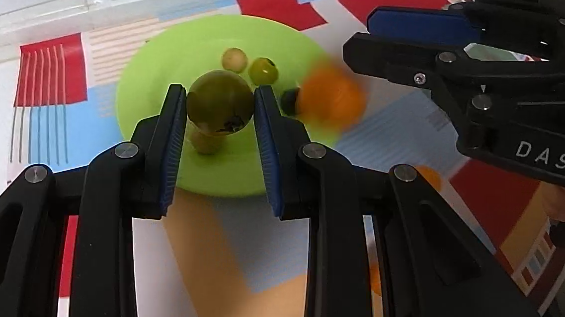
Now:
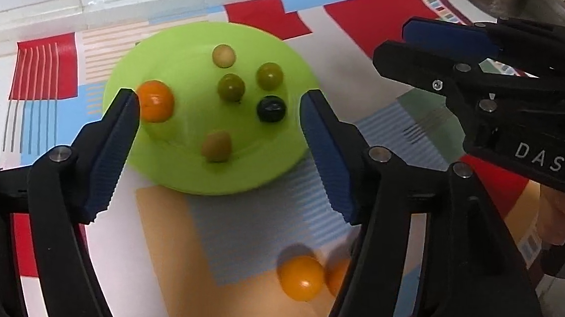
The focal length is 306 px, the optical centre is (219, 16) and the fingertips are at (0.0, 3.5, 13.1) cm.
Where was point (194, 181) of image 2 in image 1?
[218, 183]
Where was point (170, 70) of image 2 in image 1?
[183, 67]
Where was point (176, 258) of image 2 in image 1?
[202, 263]
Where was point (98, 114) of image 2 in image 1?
[113, 117]
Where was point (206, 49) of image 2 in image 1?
[219, 43]
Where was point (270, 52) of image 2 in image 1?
[286, 44]
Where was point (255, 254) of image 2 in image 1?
[287, 258]
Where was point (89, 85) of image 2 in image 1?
[99, 87]
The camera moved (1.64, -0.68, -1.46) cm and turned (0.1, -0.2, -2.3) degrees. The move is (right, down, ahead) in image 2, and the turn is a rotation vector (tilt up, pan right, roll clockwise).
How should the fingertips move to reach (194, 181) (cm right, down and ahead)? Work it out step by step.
Match in image 1: (218, 183)
Lens distortion: too large to triangulate
Estimated depth ≈ 22.1 cm
Right of the camera ≈ -2.1 cm
Down from the camera ≈ 13.4 cm
Offset = (right, down, depth) - fingertips = (-2.1, 13.4, 22.1) - (0.0, 3.5, 13.1) = (-2.1, 9.9, 9.0) cm
Between the fingers? no
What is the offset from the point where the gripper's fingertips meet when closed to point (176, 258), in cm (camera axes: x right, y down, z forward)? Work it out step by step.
Match in image 1: (202, 263)
Lens distortion: too large to triangulate
Estimated depth ≈ 17.8 cm
Right of the camera ≈ -3.3 cm
Down from the camera ≈ 18.6 cm
Offset = (right, down, depth) - fingertips = (-3.3, 18.6, 17.8) - (0.0, 3.5, 13.1) = (-3.3, 15.1, 4.7) cm
Between the fingers? no
